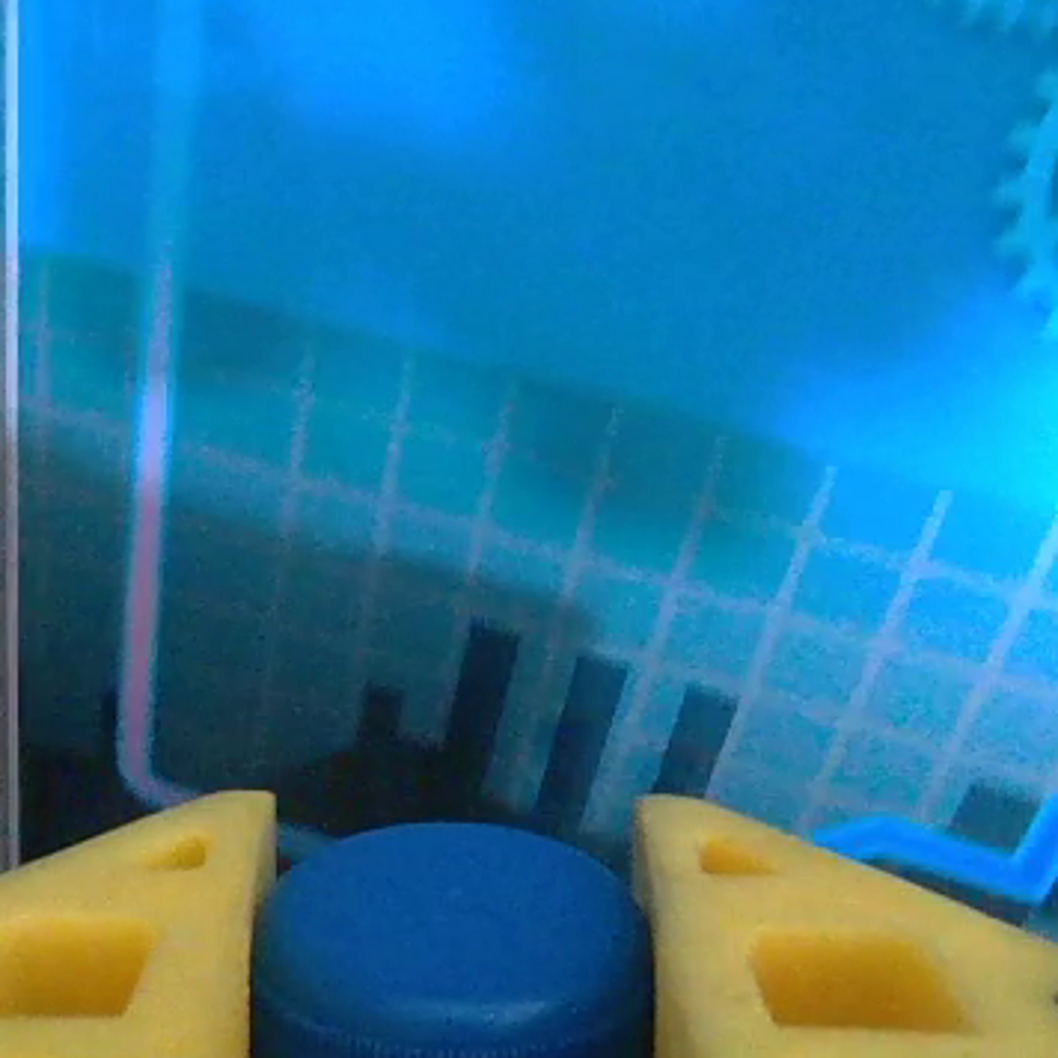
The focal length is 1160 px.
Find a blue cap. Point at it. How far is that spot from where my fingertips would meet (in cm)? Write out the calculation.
Where the fingertips would meet: at (449, 866), depth ≈ 9.3 cm
Blue cap: at (450, 970), depth ≈ 7.7 cm
Ahead = object depth − fingertip depth = 7.7 − 9.3 = -1.6 cm
Right of the fingertips ≈ 0.0 cm
Down from the fingertips ≈ 0.1 cm
Distance = √(ahead² + right² + down²) = √((-1.6)² + 0.0² + 0.1²) = 1.6 cm
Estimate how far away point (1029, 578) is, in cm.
38.8
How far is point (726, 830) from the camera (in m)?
0.083
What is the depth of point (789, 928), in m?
0.069
